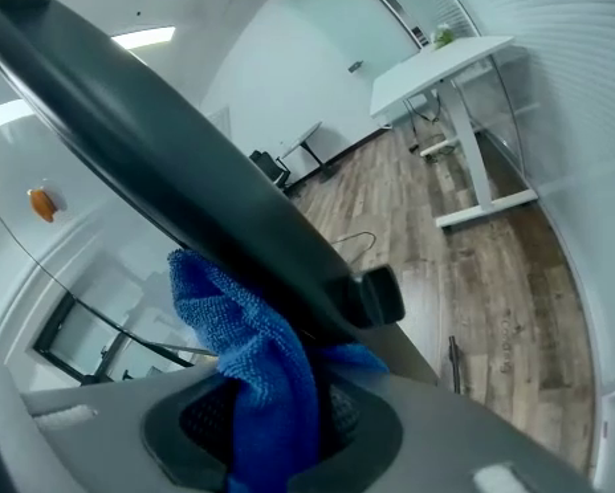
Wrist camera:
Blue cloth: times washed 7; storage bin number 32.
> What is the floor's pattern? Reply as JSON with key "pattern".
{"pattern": "wood-grain planks"}
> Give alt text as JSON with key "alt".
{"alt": "Tilted wide-angle view of a blue cloth against a dark curved bar, with a white desk and wood-look floor beyond"}
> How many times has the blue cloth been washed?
The blue cloth has been washed 7 times.
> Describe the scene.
A tilted, wide-angle view shows a room with pale walls, ceiling lights and a wood-look plank floor. A blue textured cloth is up close, beside a large dark bar that crosses the view. Further back are a white desk with a green plant on it, and a smaller table near a dark chair.
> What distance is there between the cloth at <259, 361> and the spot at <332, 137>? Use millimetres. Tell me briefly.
Somewhere around 2872 mm.
